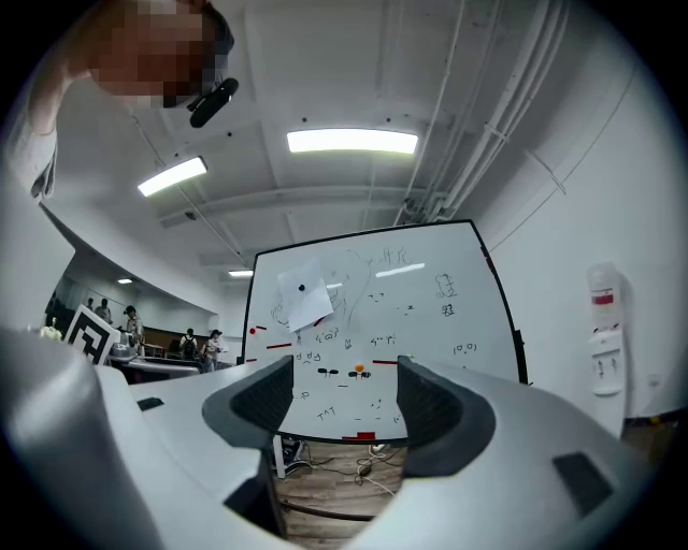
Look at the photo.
Operator: What's the length of the vector from the surface at x=209, y=290 to the surface at x=400, y=292?
Robot: Around 5.45 m, point to point.
Operator: What's the length of the vector from the surface at x=476, y=212 to the surface at x=363, y=414?
Robot: Around 2.79 m, point to point.
Operator: What's the length of the vector from the surface at x=434, y=335 to the surface at x=259, y=188?
Robot: Around 3.01 m, point to point.
Operator: The surface at x=434, y=335 vs the surface at x=209, y=290: is the first one farther from the camera? (Y/N)
Robot: N
Operator: How far away from the viewer does the surface at x=259, y=188 sit?
Robot: Looks like 2.33 m.
Operator: Checking: how far is the surface at x=476, y=212 from my camera right now?
Robot: About 1.92 m from the camera.
Operator: Is the surface at x=400, y=292 farther from the camera than the surface at x=212, y=255, or is it the other way around?
Robot: The more distant is the surface at x=212, y=255.
Operator: distance from camera to the surface at x=363, y=414?
Robot: The surface at x=363, y=414 sits about 0.47 m away.
